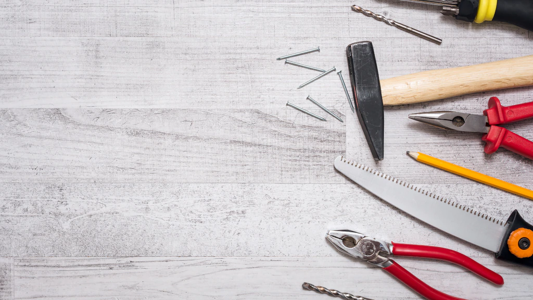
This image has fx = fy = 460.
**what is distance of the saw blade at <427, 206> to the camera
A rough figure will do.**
roughly 41 cm

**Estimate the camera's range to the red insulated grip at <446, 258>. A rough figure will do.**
roughly 39 cm

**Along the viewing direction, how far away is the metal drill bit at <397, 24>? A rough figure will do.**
roughly 41 cm

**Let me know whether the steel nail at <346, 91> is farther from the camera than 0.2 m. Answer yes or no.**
yes

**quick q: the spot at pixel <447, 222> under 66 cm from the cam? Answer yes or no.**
yes

